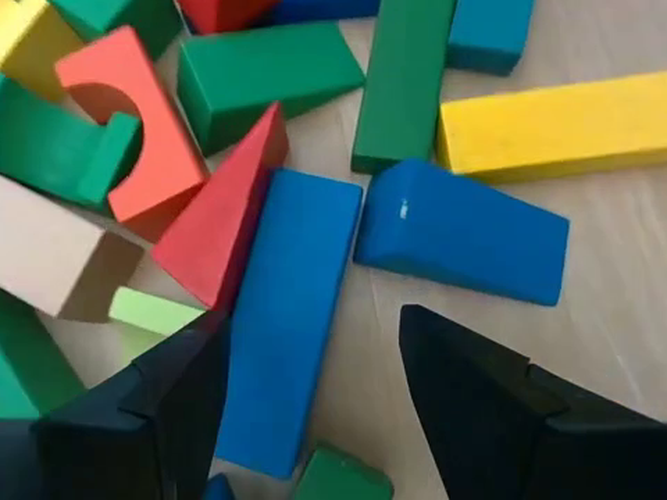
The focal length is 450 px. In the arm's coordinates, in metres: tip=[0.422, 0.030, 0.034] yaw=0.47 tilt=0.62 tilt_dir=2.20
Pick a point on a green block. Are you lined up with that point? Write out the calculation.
Green block: pixel (289, 64)
Where the gripper would land, going straight down: (320, 340)
Error right in the image ≈ -0.008 m
Error up in the image ≈ 0.094 m
Image right, in the arm's axes = (cos(yaw), sin(yaw)) = (cos(0.47), sin(0.47)) = (0.892, 0.453)
Image up, in the arm's axes = (-sin(yaw), cos(yaw)) = (-0.453, 0.892)
Move = error right × image right + error up × image up = -0.008 × (0.892, 0.453) + 0.094 × (-0.453, 0.892) = (-0.050, 0.080) m
New position = tip + move = (0.422, 0.030) + (-0.050, 0.080) = (0.372, 0.110) m
Distance to move = √((-0.050)² + 0.080²) = 0.094 m
Lined up (within 0.02 m)? 0.094 ≥ 0.02, so no
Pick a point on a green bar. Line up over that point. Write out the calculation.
Green bar: pixel (400, 102)
Where the gripper would land, going straight down: (320, 340)
Error right in the image ≈ 0.028 m
Error up in the image ≈ 0.075 m
Image right, in the arm's axes = (cos(yaw), sin(yaw)) = (cos(0.47), sin(0.47)) = (0.892, 0.453)
Image up, in the arm's axes = (-sin(yaw), cos(yaw)) = (-0.453, 0.892)
Move = error right × image right + error up × image up = 0.028 × (0.892, 0.453) + 0.075 × (-0.453, 0.892) = (-0.009, 0.080) m
New position = tip + move = (0.422, 0.030) + (-0.009, 0.080) = (0.413, 0.110) m
Distance to move = √((-0.009)² + 0.080²) = 0.081 m
Lined up to begin with (within 0.02 m)? 0.081 ≥ 0.02, so no
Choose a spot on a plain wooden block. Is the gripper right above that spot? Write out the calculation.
Plain wooden block: pixel (42, 252)
Where the gripper would land, going straight down: (320, 340)
Error right in the image ≈ -0.081 m
Error up in the image ≈ 0.026 m
Image right, in the arm's axes = (cos(yaw), sin(yaw)) = (cos(0.47), sin(0.47)) = (0.892, 0.453)
Image up, in the arm's axes = (-sin(yaw), cos(yaw)) = (-0.453, 0.892)
Move = error right × image right + error up × image up = -0.081 × (0.892, 0.453) + 0.026 × (-0.453, 0.892) = (-0.084, -0.014) m
New position = tip + move = (0.422, 0.030) + (-0.084, -0.014) = (0.338, 0.016) m
Distance to move = √((-0.084)² + (-0.014)²) = 0.085 m
Lined up (within 0.02 m)? 0.085 ≥ 0.02, so no
